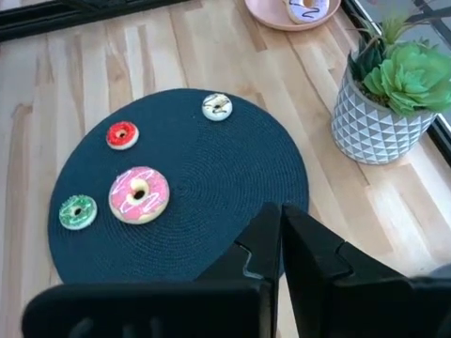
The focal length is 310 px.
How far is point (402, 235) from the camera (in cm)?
41.3
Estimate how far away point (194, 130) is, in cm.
49.8
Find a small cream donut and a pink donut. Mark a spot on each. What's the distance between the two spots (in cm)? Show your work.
Small cream donut: pixel (216, 107), depth ~ 49.9 cm
Pink donut: pixel (139, 192), depth ~ 44.1 cm
Difference across the image ~ 16.9 cm
Depth difference = 49.9 - 44.1 = 5.8 cm
Total distance = sqrt(difference across the image**2 + depth difference**2) = sqrt(16.9**2 + 5.8**2) = 17.9 cm
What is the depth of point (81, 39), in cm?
61.9
